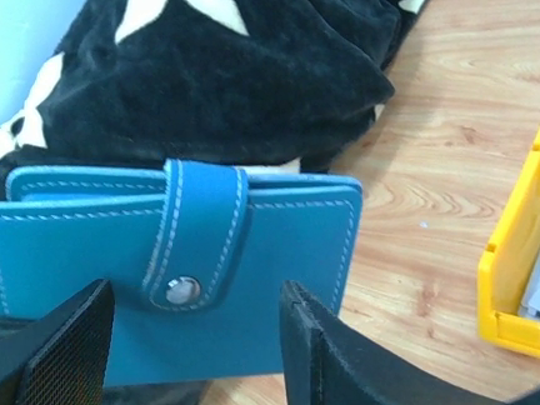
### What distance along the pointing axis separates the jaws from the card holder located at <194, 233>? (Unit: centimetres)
About 0.6 cm.

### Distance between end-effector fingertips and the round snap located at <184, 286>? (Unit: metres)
About 0.006 m.

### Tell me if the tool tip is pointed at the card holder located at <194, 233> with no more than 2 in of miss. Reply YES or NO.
YES.

